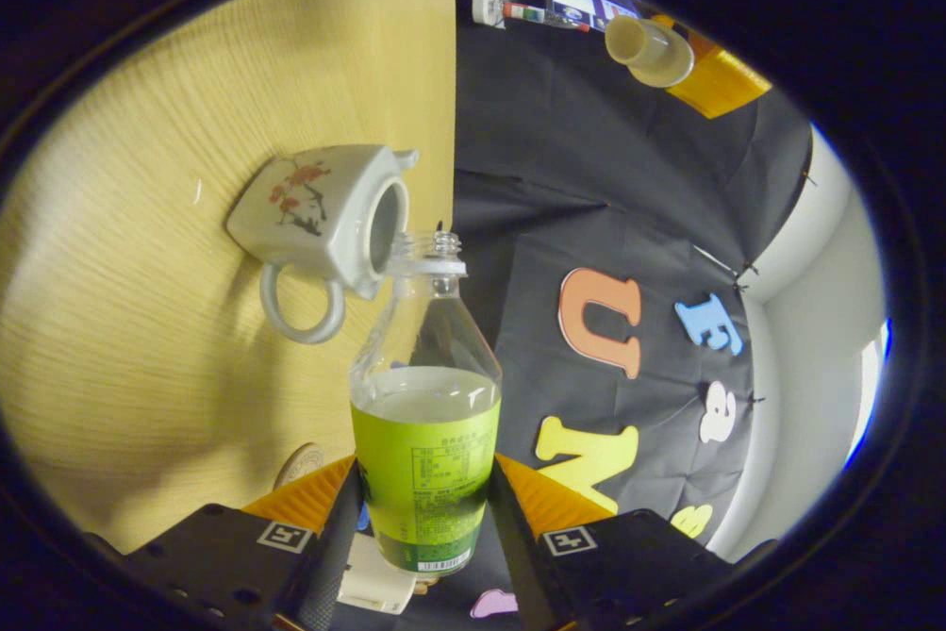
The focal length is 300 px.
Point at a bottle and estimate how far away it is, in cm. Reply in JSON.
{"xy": [423, 370], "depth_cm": 9.8}
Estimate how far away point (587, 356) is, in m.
0.684
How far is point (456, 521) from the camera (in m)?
0.102
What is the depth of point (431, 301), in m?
0.105
